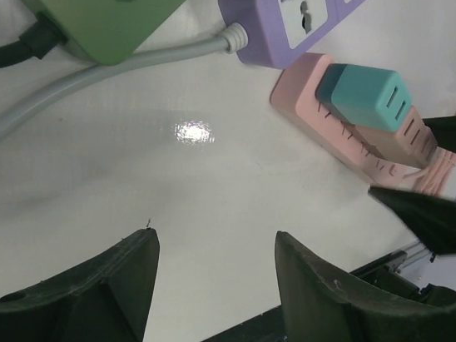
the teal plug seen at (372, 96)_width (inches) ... 1.5
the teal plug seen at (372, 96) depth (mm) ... 189
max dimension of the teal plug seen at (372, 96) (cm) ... 5.4
